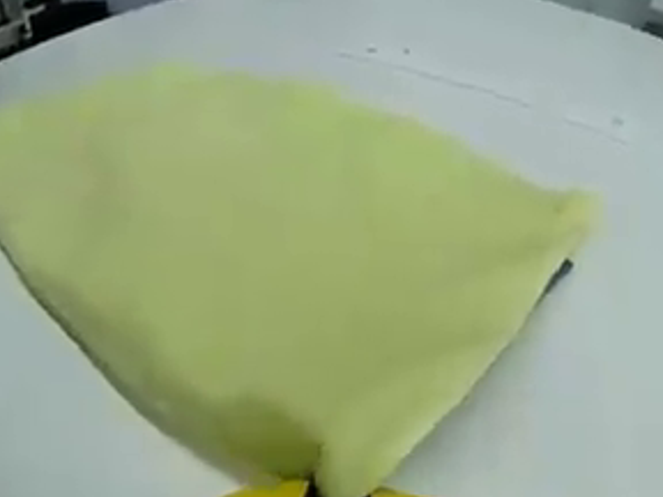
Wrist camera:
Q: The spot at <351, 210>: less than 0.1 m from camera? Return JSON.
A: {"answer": false}
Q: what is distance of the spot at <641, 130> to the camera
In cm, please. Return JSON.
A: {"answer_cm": 33.1}
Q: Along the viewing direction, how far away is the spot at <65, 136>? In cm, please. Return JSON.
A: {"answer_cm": 28.1}
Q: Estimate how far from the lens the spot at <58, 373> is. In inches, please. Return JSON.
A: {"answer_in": 6.1}
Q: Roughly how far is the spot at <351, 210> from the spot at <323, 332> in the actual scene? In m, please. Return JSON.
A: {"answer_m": 0.074}
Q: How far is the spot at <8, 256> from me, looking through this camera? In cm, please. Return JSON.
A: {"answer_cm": 20.7}
